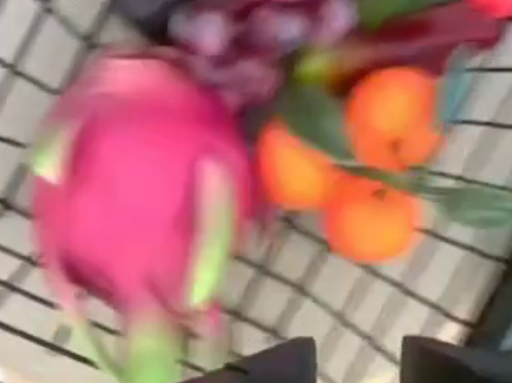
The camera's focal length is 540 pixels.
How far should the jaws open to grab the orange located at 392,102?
3.7 centimeters.

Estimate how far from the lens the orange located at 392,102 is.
21.5 centimeters.

